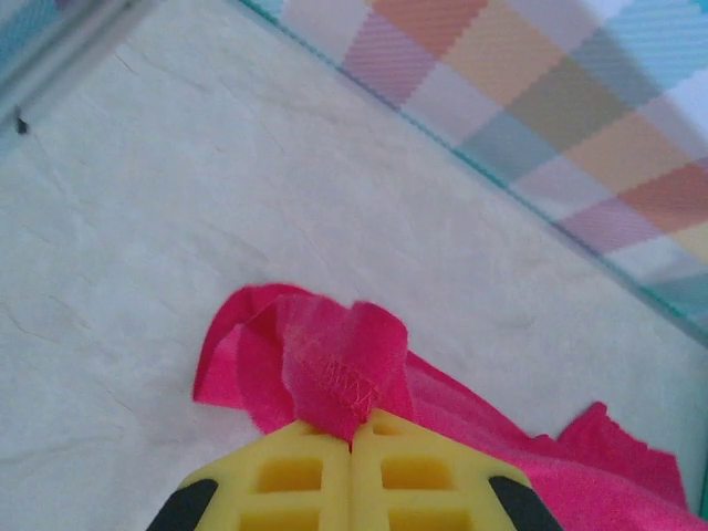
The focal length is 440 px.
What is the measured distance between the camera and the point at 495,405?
0.470 m

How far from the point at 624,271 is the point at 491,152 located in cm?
27.4

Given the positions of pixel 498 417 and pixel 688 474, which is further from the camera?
pixel 688 474

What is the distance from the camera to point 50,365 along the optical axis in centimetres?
33.3

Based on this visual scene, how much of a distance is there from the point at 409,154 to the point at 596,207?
9.64 inches

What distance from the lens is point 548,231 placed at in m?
0.571

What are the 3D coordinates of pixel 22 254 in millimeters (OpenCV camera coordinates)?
(-260, -10, 344)

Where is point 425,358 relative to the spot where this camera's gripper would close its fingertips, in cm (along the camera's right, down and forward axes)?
(8.0, 6.1, 36.1)

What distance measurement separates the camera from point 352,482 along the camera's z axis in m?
0.062

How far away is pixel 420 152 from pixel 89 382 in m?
0.411

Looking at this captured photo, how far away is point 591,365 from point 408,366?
0.861ft

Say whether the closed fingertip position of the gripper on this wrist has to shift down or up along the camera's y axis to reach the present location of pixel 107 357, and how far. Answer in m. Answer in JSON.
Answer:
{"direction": "down", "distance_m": 0.038}

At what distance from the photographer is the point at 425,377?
0.442m

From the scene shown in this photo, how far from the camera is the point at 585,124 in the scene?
449mm

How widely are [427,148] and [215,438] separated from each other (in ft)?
1.276

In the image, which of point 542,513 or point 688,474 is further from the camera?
point 688,474

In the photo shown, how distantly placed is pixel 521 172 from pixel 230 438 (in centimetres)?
44.6

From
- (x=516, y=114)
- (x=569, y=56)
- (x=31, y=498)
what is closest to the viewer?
(x=31, y=498)

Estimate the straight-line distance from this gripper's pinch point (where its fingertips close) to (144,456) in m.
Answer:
0.318

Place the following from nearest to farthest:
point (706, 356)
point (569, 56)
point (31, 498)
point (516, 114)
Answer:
point (31, 498), point (569, 56), point (516, 114), point (706, 356)

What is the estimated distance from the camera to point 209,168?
0.418 meters

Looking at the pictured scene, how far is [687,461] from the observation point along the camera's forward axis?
55.8cm

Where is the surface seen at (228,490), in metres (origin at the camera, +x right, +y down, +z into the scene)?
(-0.017, 0.031, 0.060)

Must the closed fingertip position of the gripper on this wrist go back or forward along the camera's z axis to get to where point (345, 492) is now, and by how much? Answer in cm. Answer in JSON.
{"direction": "back", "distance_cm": 3.3}

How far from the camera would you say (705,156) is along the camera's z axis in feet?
1.393

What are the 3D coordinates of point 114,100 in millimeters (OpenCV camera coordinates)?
(-217, -155, 400)
